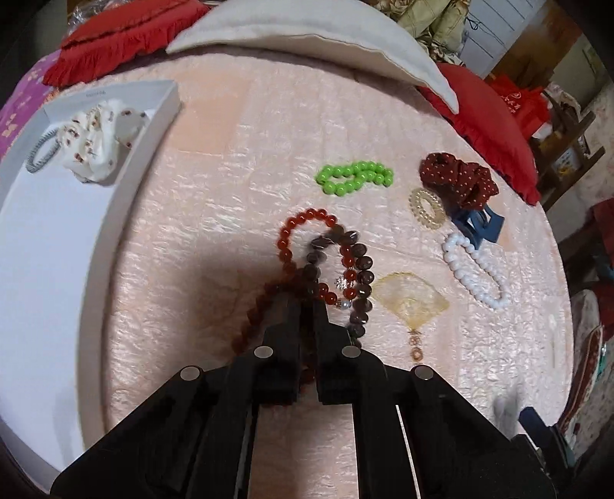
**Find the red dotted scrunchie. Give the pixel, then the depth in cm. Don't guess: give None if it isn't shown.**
[461, 180], 18.1 cm

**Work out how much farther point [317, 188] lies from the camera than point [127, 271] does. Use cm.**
6.0 cm

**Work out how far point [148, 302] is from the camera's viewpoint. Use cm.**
11.3 cm

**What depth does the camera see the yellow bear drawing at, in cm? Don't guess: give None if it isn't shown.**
None

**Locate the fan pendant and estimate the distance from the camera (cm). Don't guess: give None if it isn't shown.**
[409, 303], 16.0 cm

